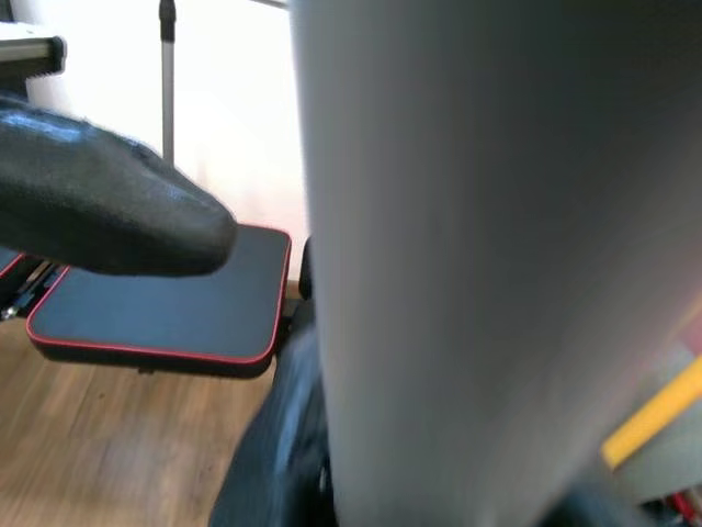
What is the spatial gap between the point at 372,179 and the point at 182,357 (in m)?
0.512

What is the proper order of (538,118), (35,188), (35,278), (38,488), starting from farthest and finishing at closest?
(38,488) → (35,278) → (35,188) → (538,118)

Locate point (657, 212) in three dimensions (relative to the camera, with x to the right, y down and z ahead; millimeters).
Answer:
(30, -4, 43)

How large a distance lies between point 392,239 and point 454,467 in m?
0.031

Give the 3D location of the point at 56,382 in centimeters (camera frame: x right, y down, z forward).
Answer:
(-59.9, 25.4, 90.4)

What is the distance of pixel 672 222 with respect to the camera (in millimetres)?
44

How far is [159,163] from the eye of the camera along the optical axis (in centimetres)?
9.4

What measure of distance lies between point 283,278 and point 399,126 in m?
0.592

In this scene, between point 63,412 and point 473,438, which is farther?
point 63,412

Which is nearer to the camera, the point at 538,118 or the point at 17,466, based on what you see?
the point at 538,118

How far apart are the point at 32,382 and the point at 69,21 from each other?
2.300 ft

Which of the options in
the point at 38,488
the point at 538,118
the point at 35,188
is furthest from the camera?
the point at 38,488

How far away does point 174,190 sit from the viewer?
0.296ft

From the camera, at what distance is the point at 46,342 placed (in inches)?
19.17

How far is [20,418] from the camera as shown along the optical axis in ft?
2.781

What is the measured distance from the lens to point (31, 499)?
2.511 feet

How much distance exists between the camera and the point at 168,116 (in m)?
0.816

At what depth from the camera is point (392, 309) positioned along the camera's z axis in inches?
2.01

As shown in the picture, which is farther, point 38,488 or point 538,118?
point 38,488

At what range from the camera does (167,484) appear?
807 mm

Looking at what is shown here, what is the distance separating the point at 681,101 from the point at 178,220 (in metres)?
0.078

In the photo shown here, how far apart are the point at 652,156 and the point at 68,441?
1.034 meters

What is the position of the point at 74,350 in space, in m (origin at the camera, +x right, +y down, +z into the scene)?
(-0.308, 0.103, 0.494)
